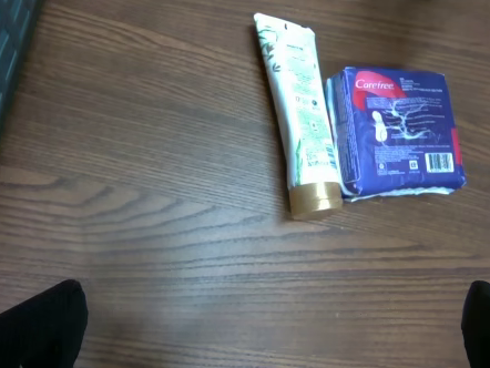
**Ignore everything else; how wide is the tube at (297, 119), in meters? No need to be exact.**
0.05 meters

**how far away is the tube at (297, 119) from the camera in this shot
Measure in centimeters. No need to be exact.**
33 centimeters

